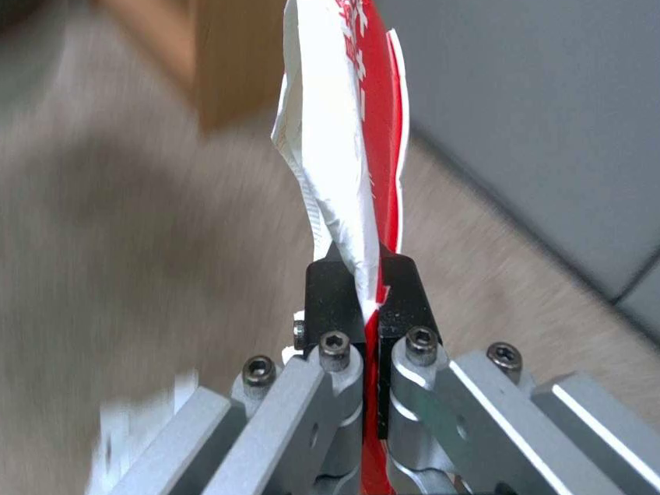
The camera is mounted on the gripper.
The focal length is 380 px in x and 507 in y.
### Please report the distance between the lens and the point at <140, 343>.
About 15.0 inches

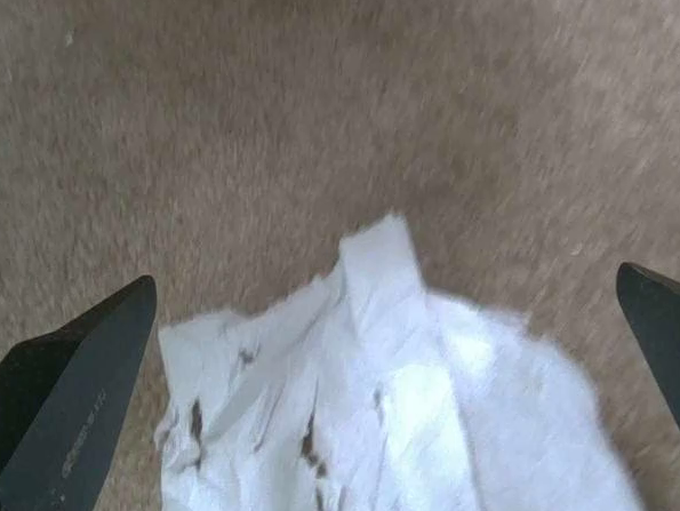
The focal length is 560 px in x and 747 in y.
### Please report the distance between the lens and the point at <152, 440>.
About 7.1 inches

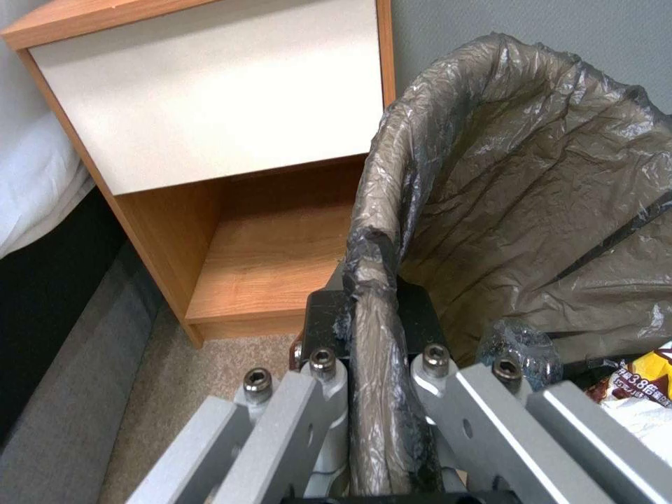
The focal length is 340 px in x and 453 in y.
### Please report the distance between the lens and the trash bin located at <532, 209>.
About 7.7 inches

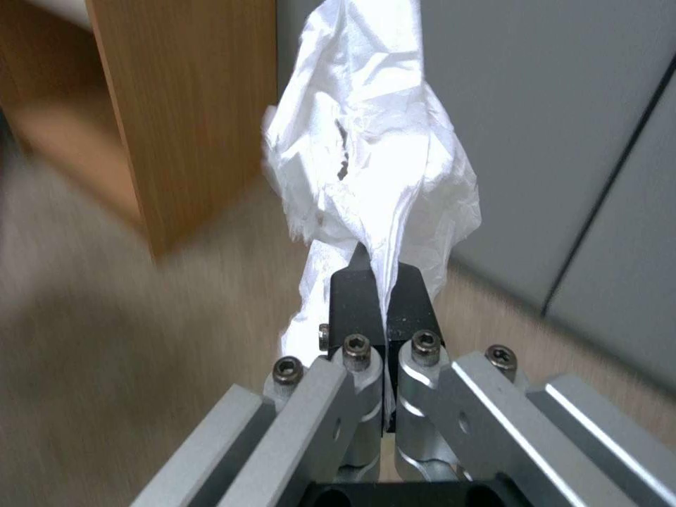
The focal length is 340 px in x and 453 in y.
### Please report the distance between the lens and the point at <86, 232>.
About 23.3 inches

